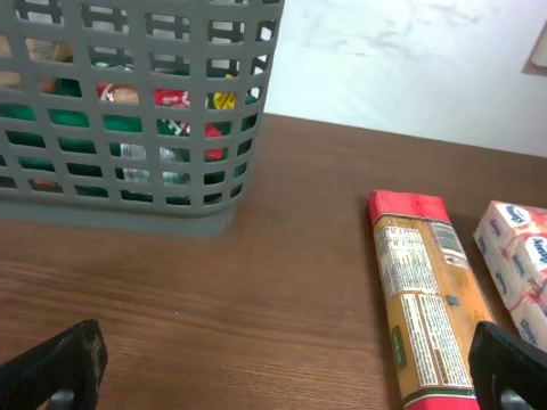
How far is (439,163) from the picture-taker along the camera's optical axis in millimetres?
536

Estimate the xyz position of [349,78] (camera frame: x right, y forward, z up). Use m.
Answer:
(0.117, 0.562, 0.195)

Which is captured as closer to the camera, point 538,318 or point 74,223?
point 538,318

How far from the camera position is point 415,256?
31.7cm

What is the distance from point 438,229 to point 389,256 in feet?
0.23

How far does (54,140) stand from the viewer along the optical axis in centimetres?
27.0

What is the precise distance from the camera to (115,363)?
249mm

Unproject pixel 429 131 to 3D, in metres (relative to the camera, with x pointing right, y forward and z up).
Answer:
(0.259, 0.601, 0.122)

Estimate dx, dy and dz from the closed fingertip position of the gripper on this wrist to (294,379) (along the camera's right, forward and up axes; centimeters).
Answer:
(1.1, 15.8, -8.5)

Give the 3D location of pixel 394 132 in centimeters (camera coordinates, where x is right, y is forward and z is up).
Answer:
(20.2, 60.5, 12.0)

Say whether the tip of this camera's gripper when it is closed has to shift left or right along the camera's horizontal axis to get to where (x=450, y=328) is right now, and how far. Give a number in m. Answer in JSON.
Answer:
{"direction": "right", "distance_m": 0.123}

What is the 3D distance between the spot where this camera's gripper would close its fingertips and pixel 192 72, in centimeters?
19.3

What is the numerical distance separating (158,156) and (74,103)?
0.06m

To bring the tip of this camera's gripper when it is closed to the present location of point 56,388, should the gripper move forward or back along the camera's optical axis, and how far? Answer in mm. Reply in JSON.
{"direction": "back", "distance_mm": 17}

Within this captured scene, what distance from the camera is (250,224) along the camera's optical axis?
377 mm

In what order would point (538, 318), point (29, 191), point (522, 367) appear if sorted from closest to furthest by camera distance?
point (522, 367)
point (538, 318)
point (29, 191)

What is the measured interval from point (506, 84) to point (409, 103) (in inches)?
5.67

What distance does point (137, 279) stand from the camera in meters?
0.31

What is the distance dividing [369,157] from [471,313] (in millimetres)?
291

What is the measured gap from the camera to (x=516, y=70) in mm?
530

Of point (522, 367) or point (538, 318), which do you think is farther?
point (538, 318)

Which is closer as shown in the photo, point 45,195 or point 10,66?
point 10,66

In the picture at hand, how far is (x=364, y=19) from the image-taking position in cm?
51.2

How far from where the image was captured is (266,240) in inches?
14.20

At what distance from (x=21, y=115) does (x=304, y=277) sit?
249 mm

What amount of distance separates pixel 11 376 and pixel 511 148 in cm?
71.1

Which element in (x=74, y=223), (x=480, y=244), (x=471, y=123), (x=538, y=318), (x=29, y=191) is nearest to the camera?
(x=538, y=318)
